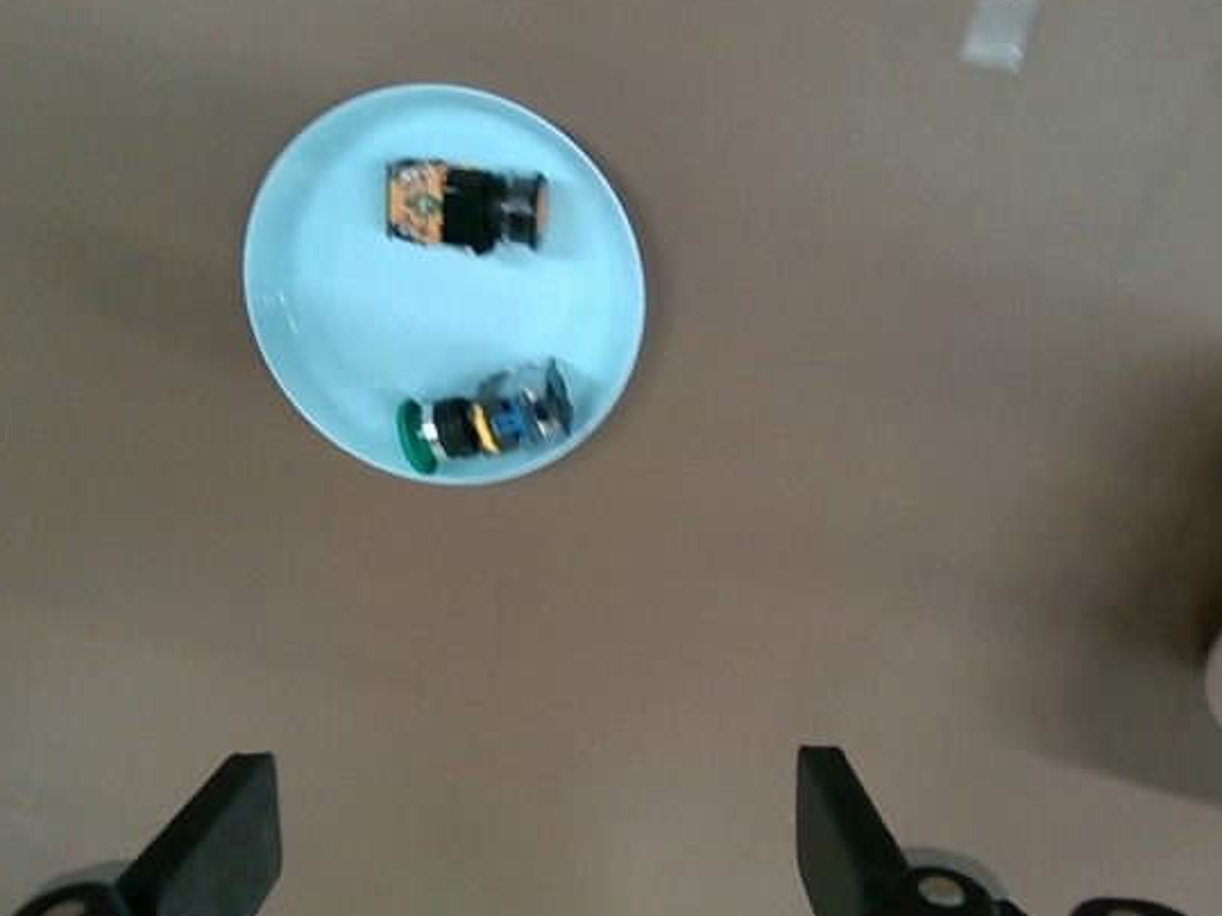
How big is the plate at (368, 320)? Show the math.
True size: about 18.3 cm
Edge pixels: (445, 87), (445, 484)
Size in the image = 484 - 87 = 397 px
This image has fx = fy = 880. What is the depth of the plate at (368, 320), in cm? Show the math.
Depth = focal length * true size / size in the image = 880 * 18.3 / 397 = 40.6 cm
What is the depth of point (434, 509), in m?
0.464
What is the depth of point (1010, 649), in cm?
47.8
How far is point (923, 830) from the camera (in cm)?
52.6
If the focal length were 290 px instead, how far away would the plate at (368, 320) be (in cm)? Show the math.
Depth = focal length * true size / size in the image = 290 * 18.3 / 397 = 13.4 cm
